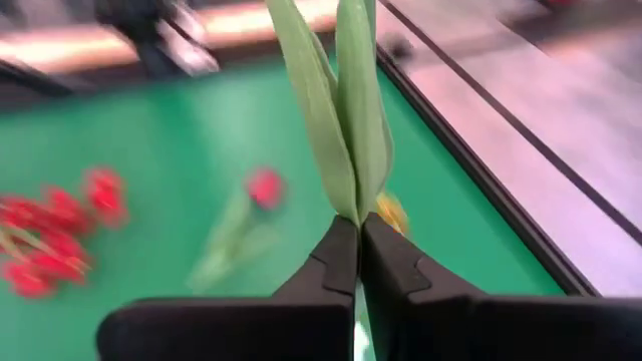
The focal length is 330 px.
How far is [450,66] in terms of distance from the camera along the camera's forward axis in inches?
78.48

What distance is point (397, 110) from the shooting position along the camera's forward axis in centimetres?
50.6

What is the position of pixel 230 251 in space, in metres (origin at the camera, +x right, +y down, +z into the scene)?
(-0.096, 0.078, 0.355)

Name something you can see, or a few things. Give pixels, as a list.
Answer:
- yellow vase (390, 210)

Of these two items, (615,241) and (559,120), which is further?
(559,120)

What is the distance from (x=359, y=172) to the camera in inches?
4.00

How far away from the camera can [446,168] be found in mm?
443

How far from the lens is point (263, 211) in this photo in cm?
38.7

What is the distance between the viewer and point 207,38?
554 millimetres

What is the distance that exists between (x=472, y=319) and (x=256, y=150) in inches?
16.47

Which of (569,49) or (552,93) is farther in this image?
(569,49)

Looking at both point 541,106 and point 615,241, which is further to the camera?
point 541,106

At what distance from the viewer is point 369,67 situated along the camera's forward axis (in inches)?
3.94

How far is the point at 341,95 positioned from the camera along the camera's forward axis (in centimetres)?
10.1

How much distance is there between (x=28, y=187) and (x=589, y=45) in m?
3.059

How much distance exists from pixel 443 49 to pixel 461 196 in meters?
1.994

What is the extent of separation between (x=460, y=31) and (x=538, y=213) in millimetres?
1462

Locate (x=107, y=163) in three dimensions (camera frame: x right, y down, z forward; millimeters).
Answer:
(-269, -20, 413)
